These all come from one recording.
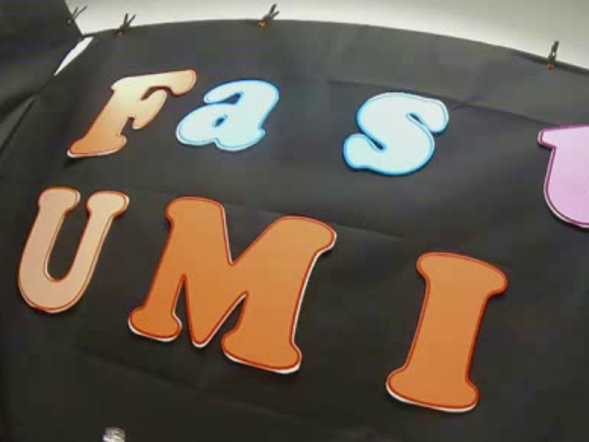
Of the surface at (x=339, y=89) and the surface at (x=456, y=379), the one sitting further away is the surface at (x=339, y=89).
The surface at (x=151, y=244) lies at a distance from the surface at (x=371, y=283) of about 409 millimeters.
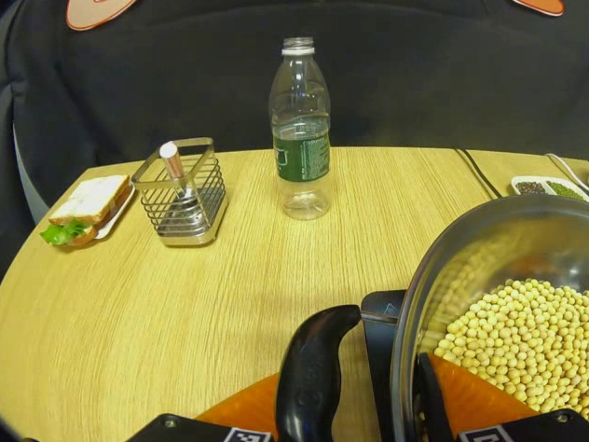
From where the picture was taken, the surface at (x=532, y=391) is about 100 millimeters away.
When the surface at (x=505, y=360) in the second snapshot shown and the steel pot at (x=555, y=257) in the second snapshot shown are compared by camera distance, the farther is the steel pot at (x=555, y=257) in the second snapshot shown.
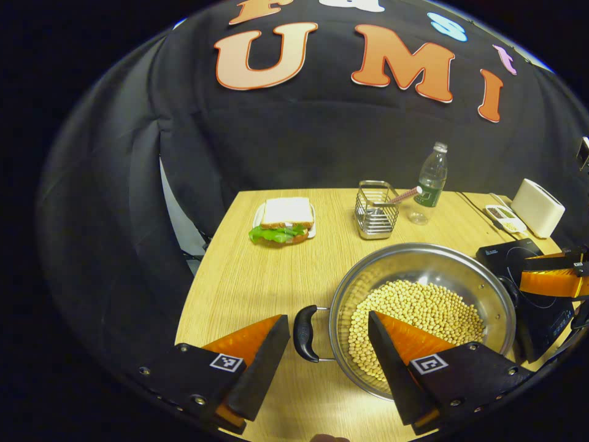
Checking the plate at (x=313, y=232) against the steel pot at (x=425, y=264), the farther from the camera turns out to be the plate.
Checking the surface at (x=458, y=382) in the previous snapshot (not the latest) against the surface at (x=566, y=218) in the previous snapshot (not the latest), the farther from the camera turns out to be the surface at (x=566, y=218) in the previous snapshot (not the latest).
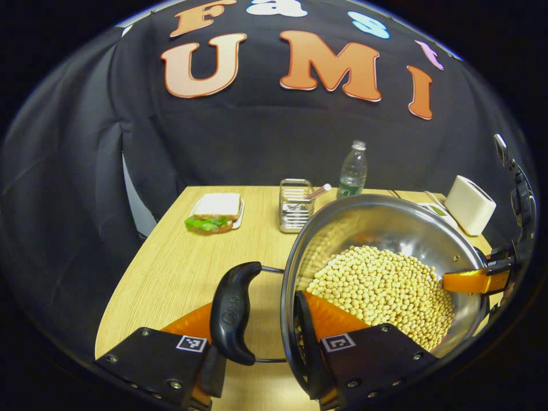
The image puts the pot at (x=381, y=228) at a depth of 198 millimeters.
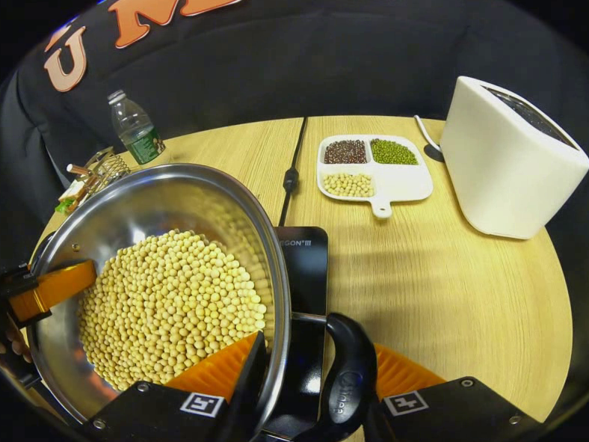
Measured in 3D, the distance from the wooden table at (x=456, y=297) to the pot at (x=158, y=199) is 315 millimeters.
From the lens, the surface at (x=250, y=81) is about 416 millimeters away.
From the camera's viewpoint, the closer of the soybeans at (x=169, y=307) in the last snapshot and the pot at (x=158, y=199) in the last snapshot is the soybeans.
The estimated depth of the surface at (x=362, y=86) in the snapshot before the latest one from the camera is 383 millimeters.
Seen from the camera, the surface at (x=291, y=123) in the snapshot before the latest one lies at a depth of 498 millimeters.
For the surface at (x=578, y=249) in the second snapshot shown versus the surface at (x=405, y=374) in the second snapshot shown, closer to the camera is the surface at (x=405, y=374) in the second snapshot shown.
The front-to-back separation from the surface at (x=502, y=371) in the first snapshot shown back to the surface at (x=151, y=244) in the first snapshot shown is 201 millimeters.
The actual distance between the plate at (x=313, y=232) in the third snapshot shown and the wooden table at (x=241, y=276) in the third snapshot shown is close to 181 millimeters.
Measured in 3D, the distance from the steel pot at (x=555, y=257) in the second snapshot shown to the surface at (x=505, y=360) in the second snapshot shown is 100 millimeters.
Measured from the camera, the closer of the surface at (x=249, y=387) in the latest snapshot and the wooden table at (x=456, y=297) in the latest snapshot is the surface at (x=249, y=387) in the latest snapshot.
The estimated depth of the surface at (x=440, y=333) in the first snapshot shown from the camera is 702 millimeters.
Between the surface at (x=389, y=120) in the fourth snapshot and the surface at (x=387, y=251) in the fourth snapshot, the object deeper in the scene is the surface at (x=389, y=120) in the fourth snapshot.
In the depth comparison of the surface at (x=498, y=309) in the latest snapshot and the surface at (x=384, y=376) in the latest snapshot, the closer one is the surface at (x=384, y=376) in the latest snapshot.
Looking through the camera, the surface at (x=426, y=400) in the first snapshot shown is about 672 millimeters away.
